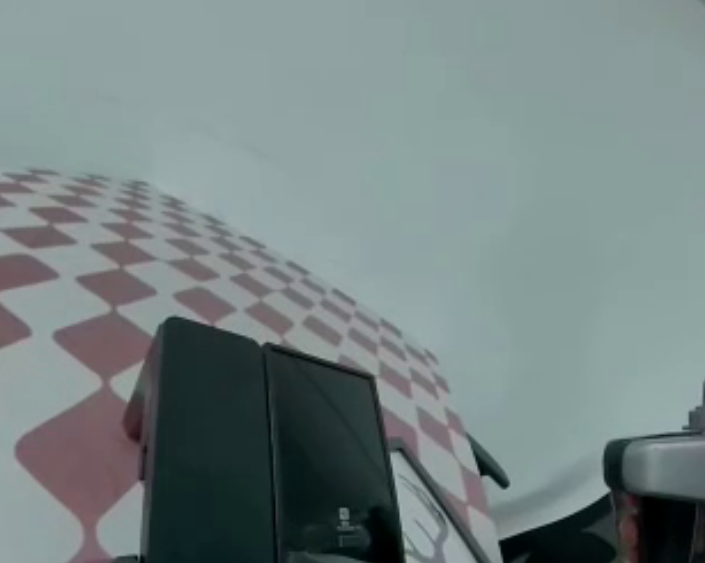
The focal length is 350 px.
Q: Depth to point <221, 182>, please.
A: Maybe 95.6 centimeters.
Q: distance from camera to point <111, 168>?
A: I'd estimate 96.7 centimeters.
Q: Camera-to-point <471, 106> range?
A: The camera is 89.0 centimeters from point <471, 106>.
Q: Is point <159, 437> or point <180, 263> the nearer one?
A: Should be point <159, 437>.
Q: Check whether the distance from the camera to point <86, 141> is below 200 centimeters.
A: yes
